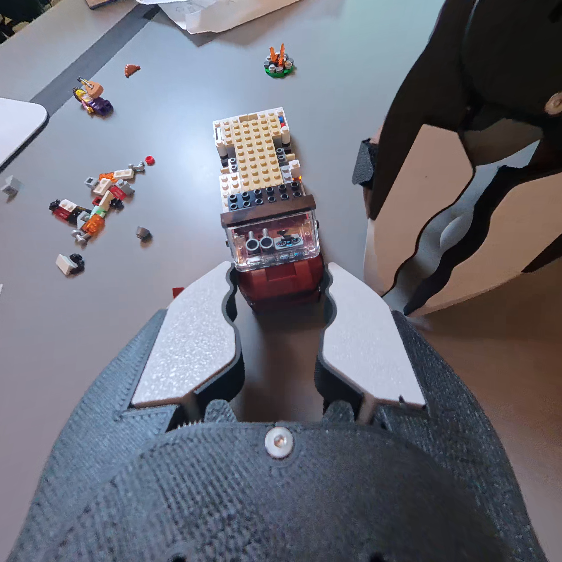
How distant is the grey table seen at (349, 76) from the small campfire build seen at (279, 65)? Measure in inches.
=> about 3.0 in
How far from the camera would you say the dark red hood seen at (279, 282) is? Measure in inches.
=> about 5.1 in
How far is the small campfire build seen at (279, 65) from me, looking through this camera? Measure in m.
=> about 0.256 m
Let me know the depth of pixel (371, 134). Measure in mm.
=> about 216 mm
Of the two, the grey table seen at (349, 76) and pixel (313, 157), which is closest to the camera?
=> pixel (313, 157)
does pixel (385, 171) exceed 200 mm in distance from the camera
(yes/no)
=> no
